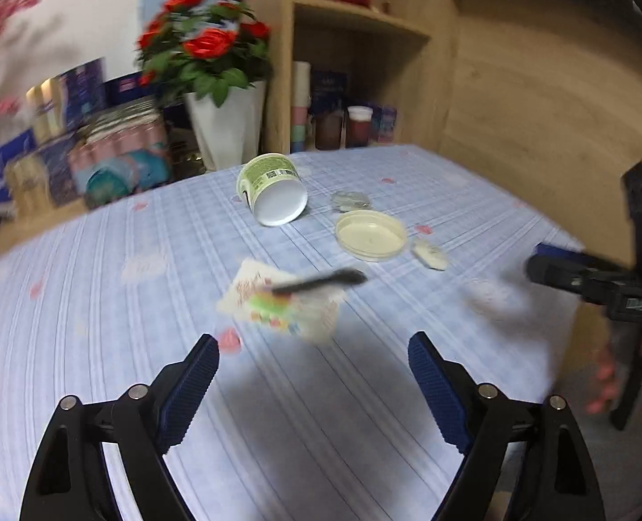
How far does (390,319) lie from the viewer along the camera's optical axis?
0.815 ft

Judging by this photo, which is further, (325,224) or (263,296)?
(325,224)

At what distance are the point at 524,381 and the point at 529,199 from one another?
1.958ft

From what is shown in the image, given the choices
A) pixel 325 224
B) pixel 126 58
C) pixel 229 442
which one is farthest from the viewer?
pixel 126 58

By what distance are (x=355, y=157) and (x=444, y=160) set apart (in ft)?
0.87

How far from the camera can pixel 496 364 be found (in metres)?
0.21

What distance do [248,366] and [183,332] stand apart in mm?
70

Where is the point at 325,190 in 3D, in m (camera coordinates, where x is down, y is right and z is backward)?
(-0.114, 0.008, -0.439)

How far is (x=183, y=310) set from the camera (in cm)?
23.8

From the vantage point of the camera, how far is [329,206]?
1.312 feet

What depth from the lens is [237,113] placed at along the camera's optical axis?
45.9 centimetres

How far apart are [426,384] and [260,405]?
13.6 cm

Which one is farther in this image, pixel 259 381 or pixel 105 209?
pixel 105 209

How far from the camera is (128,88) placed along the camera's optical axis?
45.9 cm

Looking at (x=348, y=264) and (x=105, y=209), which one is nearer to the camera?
(x=348, y=264)

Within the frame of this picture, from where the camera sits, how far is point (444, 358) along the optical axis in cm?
21.7

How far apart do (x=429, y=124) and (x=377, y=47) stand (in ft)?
1.03

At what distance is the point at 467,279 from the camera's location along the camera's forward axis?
29.8 cm

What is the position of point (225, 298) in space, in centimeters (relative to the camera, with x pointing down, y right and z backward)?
(3.7, -9.2, -25.3)

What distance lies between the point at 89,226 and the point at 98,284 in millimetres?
172

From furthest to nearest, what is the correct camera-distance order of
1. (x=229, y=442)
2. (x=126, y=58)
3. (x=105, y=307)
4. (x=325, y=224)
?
(x=126, y=58) → (x=325, y=224) → (x=105, y=307) → (x=229, y=442)

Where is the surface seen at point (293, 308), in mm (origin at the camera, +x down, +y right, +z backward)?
(44, -26, -252)

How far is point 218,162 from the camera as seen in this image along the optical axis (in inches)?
20.54
